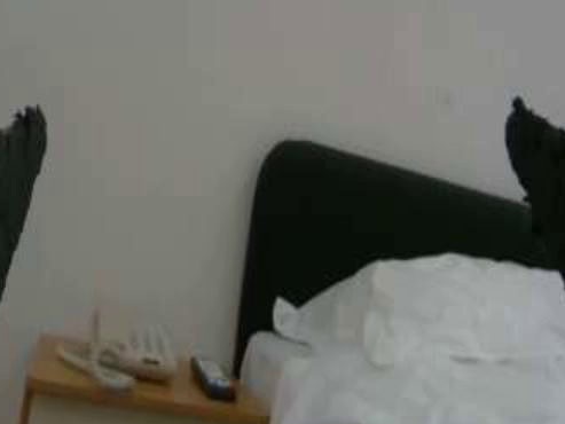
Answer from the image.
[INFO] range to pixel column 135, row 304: 1.18 m
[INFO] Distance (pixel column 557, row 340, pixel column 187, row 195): 0.72 m
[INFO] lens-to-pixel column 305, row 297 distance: 1.27 m
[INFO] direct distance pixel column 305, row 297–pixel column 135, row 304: 0.37 m
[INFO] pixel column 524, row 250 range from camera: 1.48 m
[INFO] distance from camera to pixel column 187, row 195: 1.22 m
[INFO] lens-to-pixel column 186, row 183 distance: 1.22 m
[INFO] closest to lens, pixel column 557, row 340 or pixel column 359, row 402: Pixel column 359, row 402
